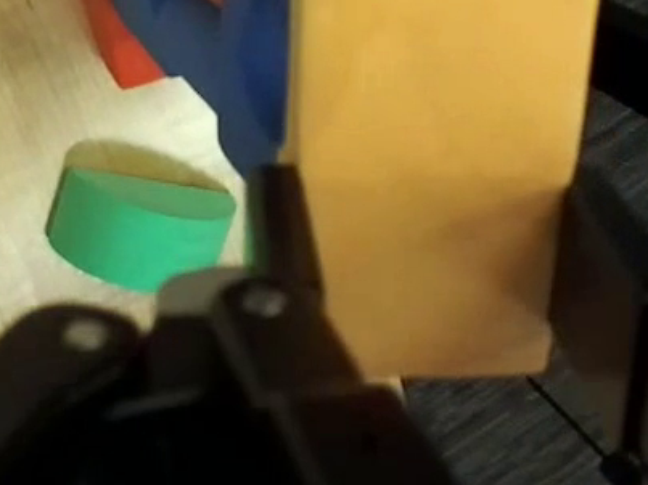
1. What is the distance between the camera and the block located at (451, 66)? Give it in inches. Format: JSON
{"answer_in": 6.4}
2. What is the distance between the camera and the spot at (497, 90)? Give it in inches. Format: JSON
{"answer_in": 6.5}
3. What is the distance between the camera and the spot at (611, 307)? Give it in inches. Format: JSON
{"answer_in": 5.9}
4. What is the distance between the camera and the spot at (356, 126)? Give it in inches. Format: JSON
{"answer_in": 6.5}
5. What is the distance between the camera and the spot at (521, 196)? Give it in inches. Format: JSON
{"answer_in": 6.8}
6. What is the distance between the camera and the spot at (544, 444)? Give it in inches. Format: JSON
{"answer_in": 86.4}
